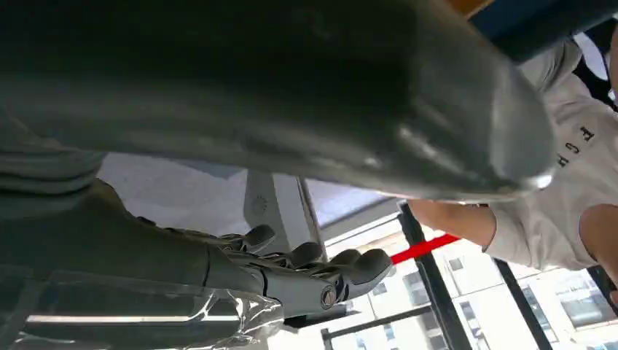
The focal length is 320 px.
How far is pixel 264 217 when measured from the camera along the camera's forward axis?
53.14 inches

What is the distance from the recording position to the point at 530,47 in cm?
32.3

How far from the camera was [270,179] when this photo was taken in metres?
1.388

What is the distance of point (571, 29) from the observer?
0.312 m
